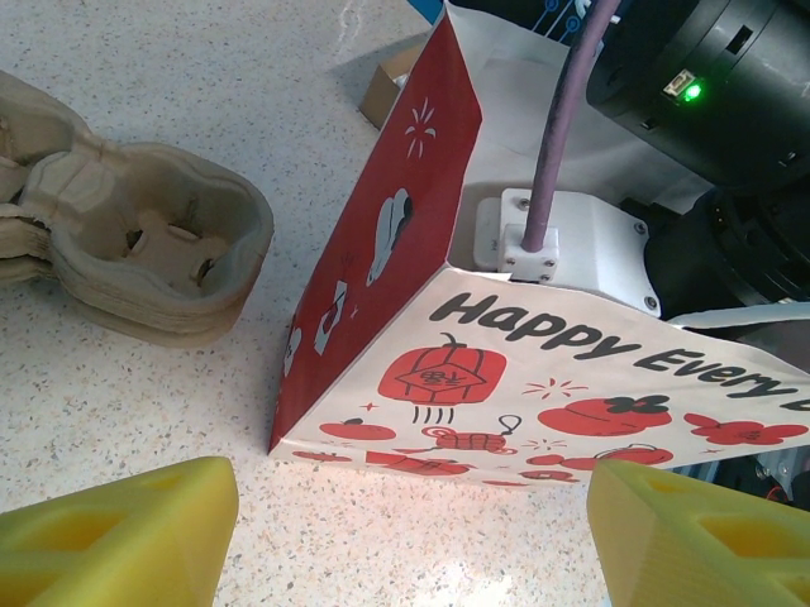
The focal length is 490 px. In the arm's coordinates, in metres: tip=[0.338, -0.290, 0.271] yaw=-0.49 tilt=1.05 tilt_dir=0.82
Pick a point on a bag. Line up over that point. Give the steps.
Bag: pixel (506, 355)
Going straight down, the gripper lands at: (242, 553)
Error right in the picture ≈ 0.050 m
Error up in the picture ≈ 0.049 m
Picture right, in the arm's axes = (cos(yaw), sin(yaw)) = (cos(-0.49), sin(-0.49)) = (0.882, -0.471)
Picture up, in the arm's axes = (-sin(yaw), cos(yaw)) = (0.471, 0.882)
Move = error right × picture right + error up × picture up = 0.050 × (0.882, -0.471) + 0.049 × (0.471, 0.882) = (0.067, 0.020) m
Target = tip + move = (0.338, -0.290) + (0.067, 0.020) = (0.405, -0.270) m
Length of the move = √(0.067² + 0.020²) = 0.070 m
Lined up already (within 0.02 m)? 0.070 ≥ 0.02, so no
